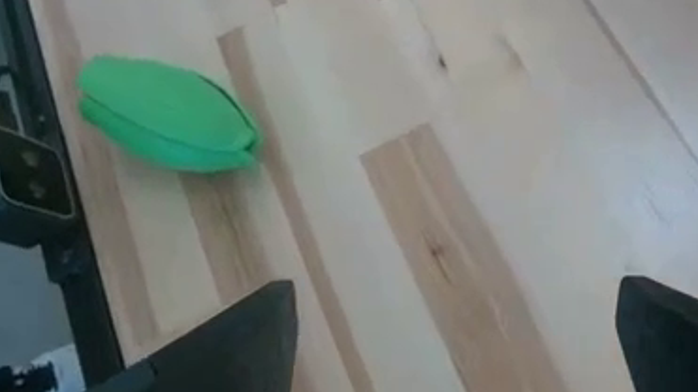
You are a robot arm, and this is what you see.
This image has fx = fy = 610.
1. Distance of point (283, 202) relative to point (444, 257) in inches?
About 3.3 in.
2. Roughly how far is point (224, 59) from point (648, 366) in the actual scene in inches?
About 11.1 in.
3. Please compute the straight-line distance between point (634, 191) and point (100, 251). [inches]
About 10.1 in.
